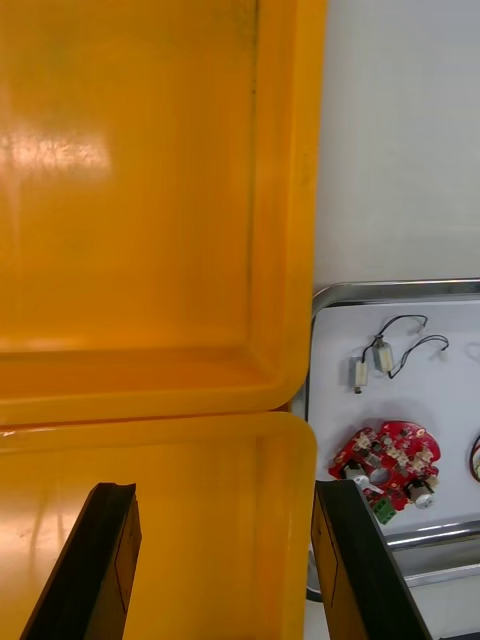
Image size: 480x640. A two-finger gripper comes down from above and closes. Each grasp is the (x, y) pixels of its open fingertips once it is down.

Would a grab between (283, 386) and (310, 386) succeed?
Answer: No

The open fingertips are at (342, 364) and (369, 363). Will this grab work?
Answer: Yes

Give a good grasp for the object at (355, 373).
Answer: [[336, 375], [373, 372]]

